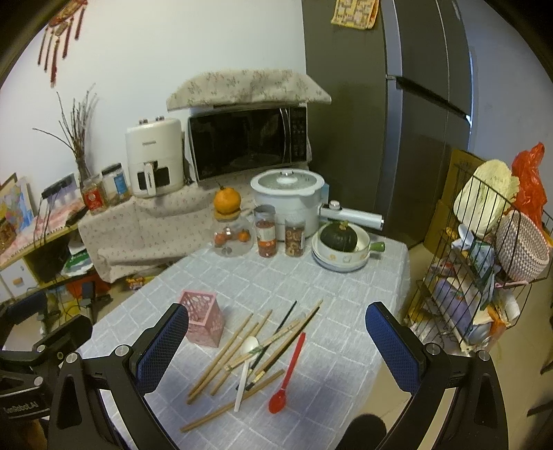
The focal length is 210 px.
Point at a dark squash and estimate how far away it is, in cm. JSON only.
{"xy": [338, 236], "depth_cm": 53.3}
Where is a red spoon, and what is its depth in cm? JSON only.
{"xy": [277, 402], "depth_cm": 29.4}
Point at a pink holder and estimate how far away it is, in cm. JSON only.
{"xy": [206, 321], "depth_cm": 34.4}
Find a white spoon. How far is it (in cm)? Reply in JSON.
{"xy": [250, 342], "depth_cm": 39.9}
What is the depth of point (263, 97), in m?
0.613
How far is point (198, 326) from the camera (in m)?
0.344
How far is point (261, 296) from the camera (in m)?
0.511
